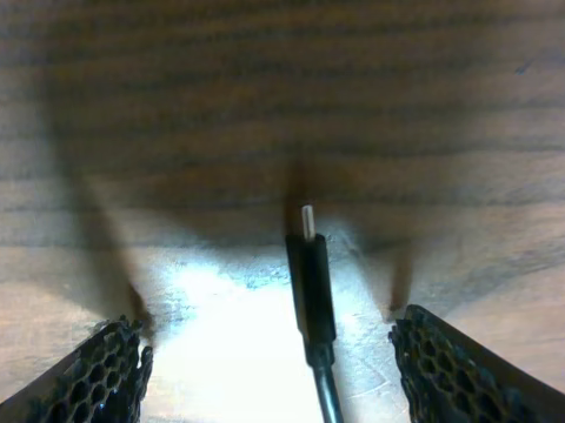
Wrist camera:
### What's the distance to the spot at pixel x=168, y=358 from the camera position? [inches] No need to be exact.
~4 inches.

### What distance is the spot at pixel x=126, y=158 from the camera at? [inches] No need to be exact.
~3 inches.

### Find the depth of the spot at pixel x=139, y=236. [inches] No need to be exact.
~3 inches.

